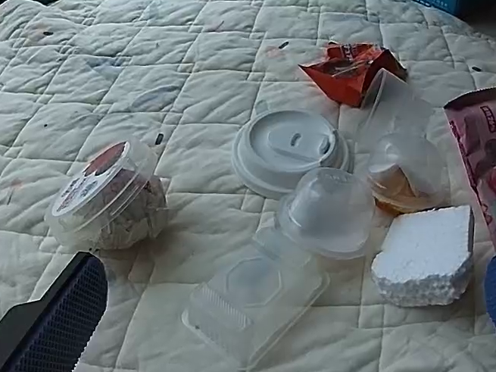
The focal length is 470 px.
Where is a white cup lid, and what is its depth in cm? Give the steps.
Pixel: (285, 145)
Edges: (237, 175), (329, 122)
Size in the image = √((329 − 237)² + (175 − 122)²) = 106 px
Physical size ≈ 8.6 cm
Distance = focal length × physical size / size in the image = 470 × 8.6 / 106 = 38.1 cm
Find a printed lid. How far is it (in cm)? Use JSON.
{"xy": [111, 198], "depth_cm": 26.6}
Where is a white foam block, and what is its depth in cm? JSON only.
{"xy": [425, 254], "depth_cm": 27.0}
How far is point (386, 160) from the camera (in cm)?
32.6
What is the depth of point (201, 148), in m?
0.384
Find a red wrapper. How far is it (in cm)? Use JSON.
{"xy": [354, 73], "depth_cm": 42.8}
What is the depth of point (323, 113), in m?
0.419
